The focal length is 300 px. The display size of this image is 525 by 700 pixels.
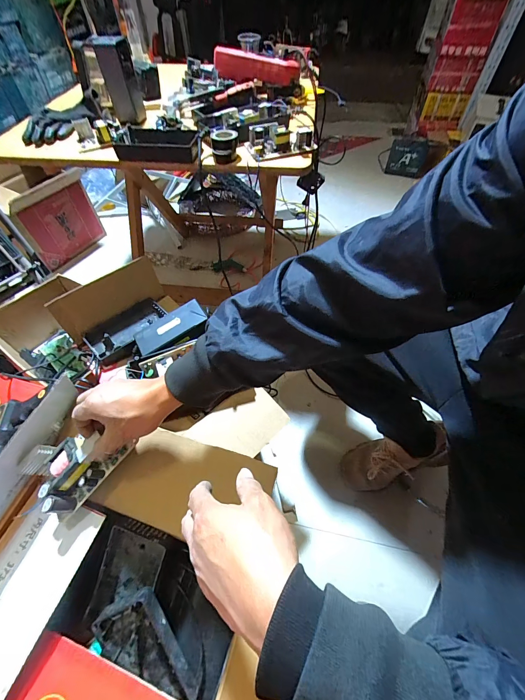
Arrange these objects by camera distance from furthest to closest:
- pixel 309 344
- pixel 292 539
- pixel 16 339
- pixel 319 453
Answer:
1. pixel 16 339
2. pixel 319 453
3. pixel 309 344
4. pixel 292 539

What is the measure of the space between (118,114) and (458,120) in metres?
1.668

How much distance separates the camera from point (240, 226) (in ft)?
4.227

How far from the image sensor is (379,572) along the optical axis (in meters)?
0.638

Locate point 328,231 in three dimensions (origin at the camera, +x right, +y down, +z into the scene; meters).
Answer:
(0.303, -0.545, 1.359)

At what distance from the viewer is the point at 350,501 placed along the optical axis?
0.721 meters

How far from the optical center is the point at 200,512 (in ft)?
0.855

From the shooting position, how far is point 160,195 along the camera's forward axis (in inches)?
39.72

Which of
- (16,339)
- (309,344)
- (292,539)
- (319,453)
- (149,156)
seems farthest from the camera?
(16,339)

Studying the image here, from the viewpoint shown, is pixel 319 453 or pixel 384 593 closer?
pixel 384 593

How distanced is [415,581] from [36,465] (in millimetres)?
747

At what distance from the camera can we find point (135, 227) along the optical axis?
0.892 metres

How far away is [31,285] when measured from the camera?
3.106 ft

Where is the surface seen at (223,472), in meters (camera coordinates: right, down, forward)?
(-0.058, 0.182, 0.441)

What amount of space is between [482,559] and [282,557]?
209 millimetres

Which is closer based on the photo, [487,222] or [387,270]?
[487,222]

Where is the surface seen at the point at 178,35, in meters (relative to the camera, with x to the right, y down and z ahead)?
(-0.377, -1.414, 1.330)

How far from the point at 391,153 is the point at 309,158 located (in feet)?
4.167

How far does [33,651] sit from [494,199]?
2.241ft

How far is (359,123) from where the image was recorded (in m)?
1.874

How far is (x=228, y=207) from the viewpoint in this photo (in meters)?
1.348

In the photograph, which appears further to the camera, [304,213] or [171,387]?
[304,213]

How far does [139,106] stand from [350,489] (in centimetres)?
99.0
